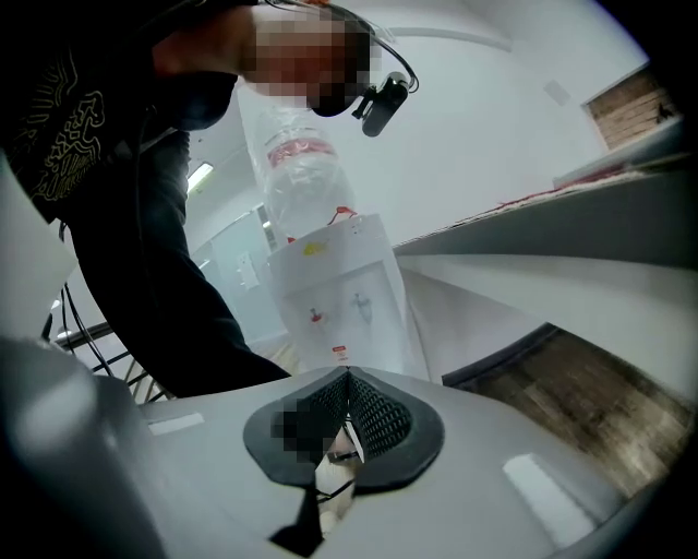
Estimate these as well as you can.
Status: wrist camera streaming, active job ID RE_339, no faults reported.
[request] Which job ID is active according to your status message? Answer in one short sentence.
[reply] The active job ID is RE_339.
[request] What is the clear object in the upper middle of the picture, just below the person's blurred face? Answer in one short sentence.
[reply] It is a large clear plastic water bottle.
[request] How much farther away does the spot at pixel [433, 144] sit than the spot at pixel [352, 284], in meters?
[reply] 0.209 m
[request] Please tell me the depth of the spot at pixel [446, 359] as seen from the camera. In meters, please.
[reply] 0.677 m
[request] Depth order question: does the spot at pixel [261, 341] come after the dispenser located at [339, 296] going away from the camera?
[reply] yes
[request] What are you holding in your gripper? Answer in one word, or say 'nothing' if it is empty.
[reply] Nothing
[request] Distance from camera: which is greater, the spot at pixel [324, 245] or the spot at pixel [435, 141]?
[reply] the spot at pixel [435, 141]
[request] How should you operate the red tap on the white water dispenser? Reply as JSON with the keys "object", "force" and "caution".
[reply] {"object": "red tap on the water dispenser", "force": "gentle", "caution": "the water may be hot, so have a cup under the tap first"}
